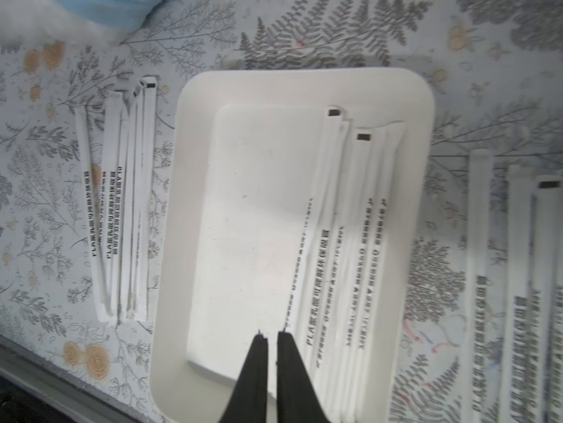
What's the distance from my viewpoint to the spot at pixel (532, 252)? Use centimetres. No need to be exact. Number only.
17
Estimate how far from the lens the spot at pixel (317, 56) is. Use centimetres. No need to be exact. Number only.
20
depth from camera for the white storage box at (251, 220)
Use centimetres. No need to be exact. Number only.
21
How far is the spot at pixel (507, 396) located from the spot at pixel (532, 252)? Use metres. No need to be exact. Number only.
0.09
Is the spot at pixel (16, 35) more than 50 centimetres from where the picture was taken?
No
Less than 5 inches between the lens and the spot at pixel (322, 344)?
No
